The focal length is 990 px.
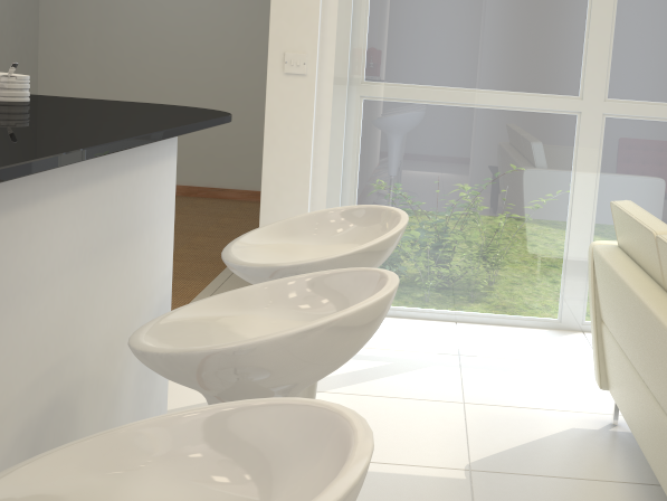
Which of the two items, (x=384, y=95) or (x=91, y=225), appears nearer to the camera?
(x=91, y=225)

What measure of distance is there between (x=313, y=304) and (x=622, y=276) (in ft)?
5.53

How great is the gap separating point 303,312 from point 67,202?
0.46 meters

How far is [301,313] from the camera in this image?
1.83m

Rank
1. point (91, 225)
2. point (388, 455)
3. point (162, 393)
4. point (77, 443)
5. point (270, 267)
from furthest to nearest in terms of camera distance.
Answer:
point (388, 455), point (162, 393), point (270, 267), point (91, 225), point (77, 443)

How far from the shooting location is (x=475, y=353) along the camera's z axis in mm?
4846

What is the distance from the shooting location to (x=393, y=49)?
5.21 m

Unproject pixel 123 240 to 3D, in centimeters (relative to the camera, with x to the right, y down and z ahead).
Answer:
(-43, -2, 209)

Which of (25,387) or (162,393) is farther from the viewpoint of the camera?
(162,393)

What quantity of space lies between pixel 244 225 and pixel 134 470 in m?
7.08

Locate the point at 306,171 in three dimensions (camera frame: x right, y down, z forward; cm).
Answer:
(-14, -42, 522)

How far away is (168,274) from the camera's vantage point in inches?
97.7

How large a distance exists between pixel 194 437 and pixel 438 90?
4.27 meters

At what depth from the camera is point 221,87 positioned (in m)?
9.39

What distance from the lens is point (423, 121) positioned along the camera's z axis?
5.27 m

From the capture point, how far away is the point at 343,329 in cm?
150

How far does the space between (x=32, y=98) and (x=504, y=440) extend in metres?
2.11

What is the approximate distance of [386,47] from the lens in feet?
17.1

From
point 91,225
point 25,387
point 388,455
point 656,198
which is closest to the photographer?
point 25,387

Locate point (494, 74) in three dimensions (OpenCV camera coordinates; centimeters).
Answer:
(86, -94, 519)

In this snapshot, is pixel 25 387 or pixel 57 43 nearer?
pixel 25 387

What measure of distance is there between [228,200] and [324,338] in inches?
318

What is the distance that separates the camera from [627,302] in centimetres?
313
